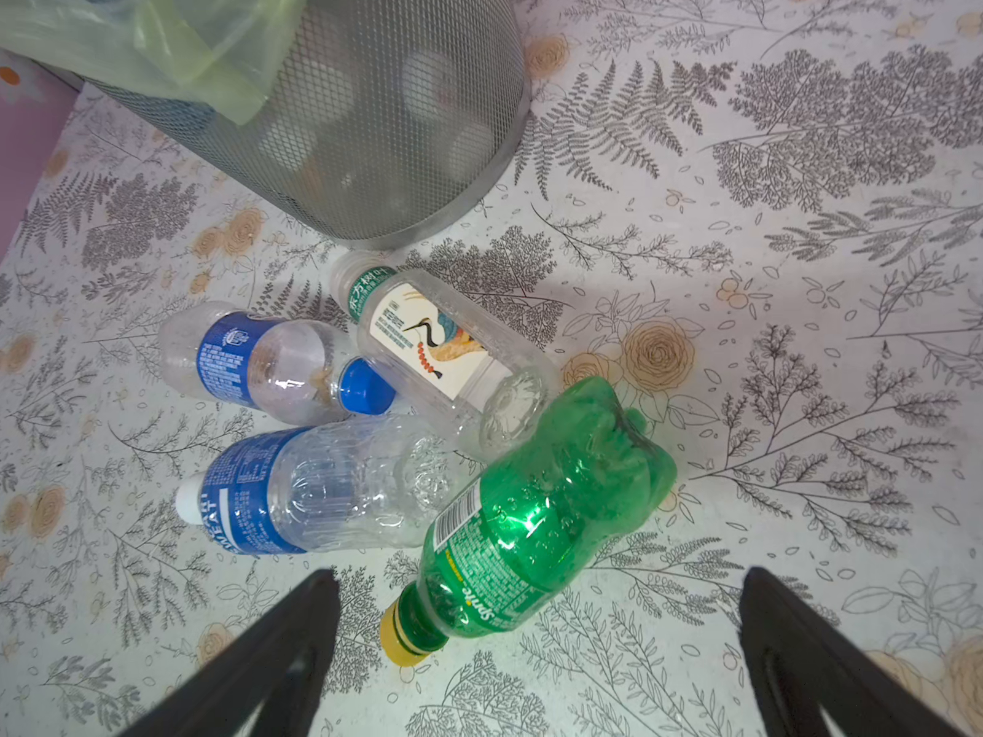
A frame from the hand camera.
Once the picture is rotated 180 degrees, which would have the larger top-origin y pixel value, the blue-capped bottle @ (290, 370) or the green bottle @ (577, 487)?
The blue-capped bottle
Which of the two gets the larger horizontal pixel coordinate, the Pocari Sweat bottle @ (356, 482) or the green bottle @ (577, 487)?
The green bottle
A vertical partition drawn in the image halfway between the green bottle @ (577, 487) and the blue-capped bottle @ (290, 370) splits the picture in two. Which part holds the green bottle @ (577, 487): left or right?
Right
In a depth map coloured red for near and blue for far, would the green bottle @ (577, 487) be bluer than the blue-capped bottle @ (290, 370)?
No
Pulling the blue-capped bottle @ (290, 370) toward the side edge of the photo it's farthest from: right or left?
Right
